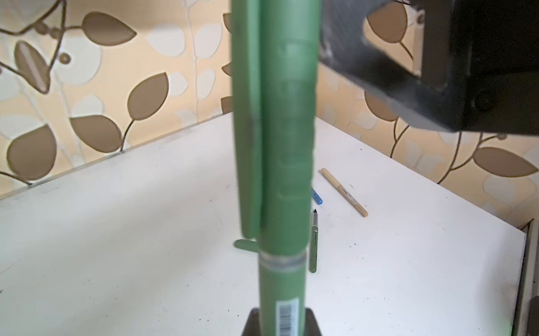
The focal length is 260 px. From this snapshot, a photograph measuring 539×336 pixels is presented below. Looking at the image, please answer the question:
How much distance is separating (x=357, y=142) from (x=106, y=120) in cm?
58.0

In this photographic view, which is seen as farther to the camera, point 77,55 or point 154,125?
point 154,125

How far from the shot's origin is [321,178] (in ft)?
1.826

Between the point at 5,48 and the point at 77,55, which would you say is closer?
the point at 5,48

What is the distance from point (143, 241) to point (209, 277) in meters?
0.124

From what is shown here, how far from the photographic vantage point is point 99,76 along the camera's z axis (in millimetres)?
502

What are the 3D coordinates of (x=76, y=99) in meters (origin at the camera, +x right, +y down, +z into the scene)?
(-0.349, -0.115, 0.491)

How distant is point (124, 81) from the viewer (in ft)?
1.755

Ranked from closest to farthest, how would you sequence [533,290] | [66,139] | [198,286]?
[198,286] → [533,290] → [66,139]

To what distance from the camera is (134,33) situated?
0.511 metres

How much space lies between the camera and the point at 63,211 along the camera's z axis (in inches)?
17.34

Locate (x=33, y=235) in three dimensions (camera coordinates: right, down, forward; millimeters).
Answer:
(-356, 97, 405)

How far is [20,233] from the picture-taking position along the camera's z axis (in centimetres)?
40.6

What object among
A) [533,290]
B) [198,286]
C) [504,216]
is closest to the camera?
[198,286]

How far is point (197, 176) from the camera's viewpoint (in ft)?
1.742

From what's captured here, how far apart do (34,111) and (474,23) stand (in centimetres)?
59.6

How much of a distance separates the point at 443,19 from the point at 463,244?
20.01 inches

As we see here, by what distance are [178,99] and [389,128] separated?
1.795ft

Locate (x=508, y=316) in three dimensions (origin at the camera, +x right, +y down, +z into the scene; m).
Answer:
(0.360, 0.210, 0.361)

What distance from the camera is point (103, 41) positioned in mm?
481

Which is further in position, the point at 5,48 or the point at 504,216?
the point at 504,216

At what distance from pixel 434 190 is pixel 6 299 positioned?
74.5 centimetres

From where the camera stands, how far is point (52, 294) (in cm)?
34.3
